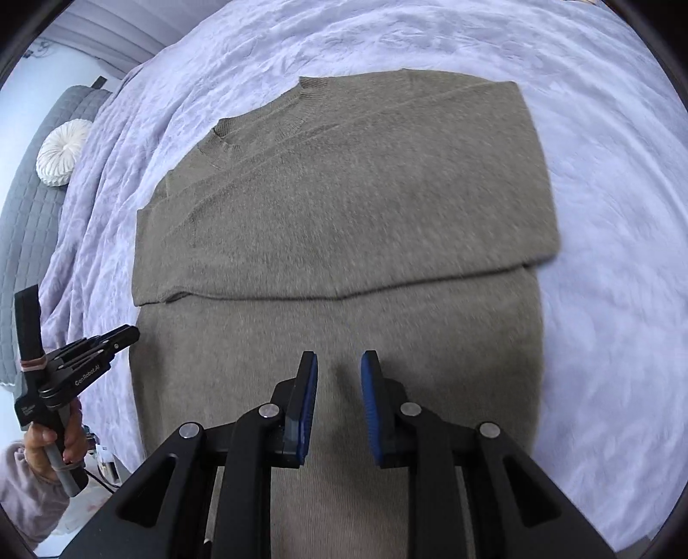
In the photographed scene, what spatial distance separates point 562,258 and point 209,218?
0.299 m

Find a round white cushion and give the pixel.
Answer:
(63, 152)

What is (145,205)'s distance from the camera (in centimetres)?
33.3

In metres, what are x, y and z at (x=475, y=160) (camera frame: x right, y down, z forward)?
(0.091, -0.088, 0.142)

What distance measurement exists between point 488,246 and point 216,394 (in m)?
0.223

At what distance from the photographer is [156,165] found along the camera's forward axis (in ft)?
1.144

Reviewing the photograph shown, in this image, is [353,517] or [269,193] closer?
[353,517]

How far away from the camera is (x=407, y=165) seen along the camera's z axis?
0.533 feet

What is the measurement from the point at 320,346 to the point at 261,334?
0.163ft

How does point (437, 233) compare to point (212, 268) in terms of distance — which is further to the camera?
point (212, 268)

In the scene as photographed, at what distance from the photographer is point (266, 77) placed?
0.832 ft

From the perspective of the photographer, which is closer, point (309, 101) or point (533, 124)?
point (533, 124)

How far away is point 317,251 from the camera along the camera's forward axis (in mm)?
179

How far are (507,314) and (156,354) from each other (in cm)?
33.1

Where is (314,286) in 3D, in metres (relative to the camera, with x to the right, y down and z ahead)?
(-0.015, -0.004, 0.174)

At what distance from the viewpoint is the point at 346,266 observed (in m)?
0.167

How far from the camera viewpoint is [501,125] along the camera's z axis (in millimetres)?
136

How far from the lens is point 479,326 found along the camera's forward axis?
126mm
